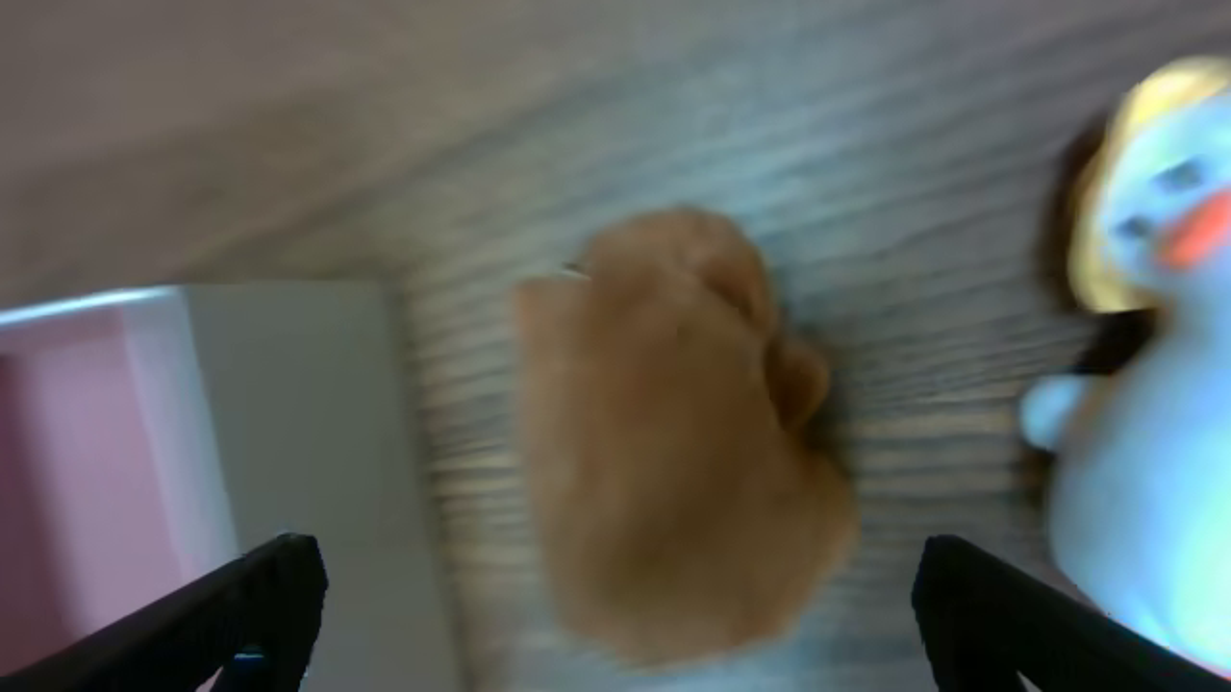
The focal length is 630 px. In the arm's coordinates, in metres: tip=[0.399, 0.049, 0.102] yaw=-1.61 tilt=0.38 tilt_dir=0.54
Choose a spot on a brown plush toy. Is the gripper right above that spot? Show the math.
Brown plush toy: pixel (674, 452)
Going straight down, the gripper lands at: (642, 501)
Offset right in the image ~ 0.006 m
Offset up in the image ~ 0.010 m
Image right, in the arm's axes = (cos(yaw), sin(yaw)) = (cos(-1.61), sin(-1.61)) = (-0.039, -0.999)
Image up, in the arm's axes = (-sin(yaw), cos(yaw)) = (0.999, -0.039)
Move = offset right * image right + offset up * image up = 0.006 * (-0.039, -0.999) + 0.010 * (0.999, -0.039) = (0.010, -0.006) m
Goal = tip + move = (0.399, 0.049) + (0.010, -0.006) = (0.409, 0.043) m
Length of the move = sqrt(0.010**2 + (-0.006)**2) = 0.012 m
Lined up (within 0.02 m)? 0.012 < 0.02, so yes
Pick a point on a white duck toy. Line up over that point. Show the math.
White duck toy: pixel (1155, 366)
Going straight down, the gripper lands at: (642, 501)
Offset right in the image ~ 0.104 m
Offset up in the image ~ 0.026 m
Image right, in the arm's axes = (cos(yaw), sin(yaw)) = (cos(-1.61), sin(-1.61)) = (-0.039, -0.999)
Image up, in the arm's axes = (-sin(yaw), cos(yaw)) = (0.999, -0.039)
Move = offset right * image right + offset up * image up = 0.104 * (-0.039, -0.999) + 0.026 * (0.999, -0.039) = (0.022, -0.105) m
Goal = tip + move = (0.399, 0.049) + (0.022, -0.105) = (0.421, -0.056) m
Length of the move = sqrt(0.022**2 + (-0.105)**2) = 0.107 m
Already lined up (within 0.02 m)? 0.107 >= 0.02, so no
